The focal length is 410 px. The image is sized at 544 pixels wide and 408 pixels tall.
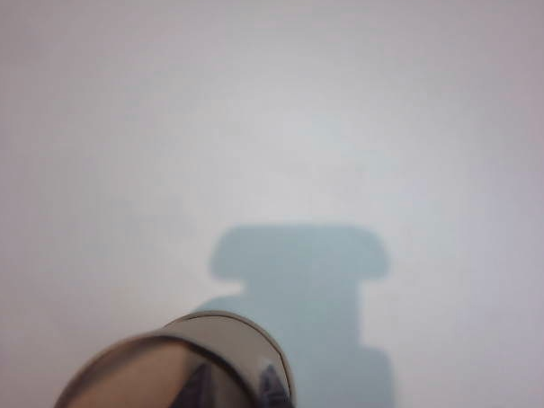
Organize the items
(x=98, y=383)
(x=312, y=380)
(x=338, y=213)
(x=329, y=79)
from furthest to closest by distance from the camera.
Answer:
(x=329, y=79) → (x=338, y=213) → (x=312, y=380) → (x=98, y=383)

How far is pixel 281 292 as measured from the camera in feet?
0.66

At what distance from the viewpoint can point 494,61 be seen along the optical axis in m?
0.24

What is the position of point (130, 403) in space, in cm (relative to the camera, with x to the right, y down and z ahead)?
(-3.5, 5.0, 10.3)

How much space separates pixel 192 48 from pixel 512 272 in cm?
21.1

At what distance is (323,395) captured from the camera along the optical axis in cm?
18.6

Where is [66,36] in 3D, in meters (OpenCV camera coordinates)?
(-0.122, -0.100, 0.245)

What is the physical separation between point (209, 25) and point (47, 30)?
0.10 m

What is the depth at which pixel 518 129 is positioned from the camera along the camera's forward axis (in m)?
0.23

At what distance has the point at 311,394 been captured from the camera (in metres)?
0.19

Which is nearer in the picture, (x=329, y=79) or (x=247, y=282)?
(x=247, y=282)

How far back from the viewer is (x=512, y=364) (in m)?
0.19

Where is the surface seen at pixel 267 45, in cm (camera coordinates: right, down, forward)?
(-0.3, -9.4, 24.3)

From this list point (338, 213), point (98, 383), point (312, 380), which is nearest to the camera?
point (98, 383)

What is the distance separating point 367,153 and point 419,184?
1.26 inches

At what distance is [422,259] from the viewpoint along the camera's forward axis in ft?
0.67

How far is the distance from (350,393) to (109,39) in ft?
0.77

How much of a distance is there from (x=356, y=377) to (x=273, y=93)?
0.15 metres

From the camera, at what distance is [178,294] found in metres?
0.20

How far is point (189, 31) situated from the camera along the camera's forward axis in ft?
0.81

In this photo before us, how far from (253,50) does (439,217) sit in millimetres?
141

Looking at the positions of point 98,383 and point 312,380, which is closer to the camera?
point 98,383

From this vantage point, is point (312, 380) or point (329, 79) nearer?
point (312, 380)
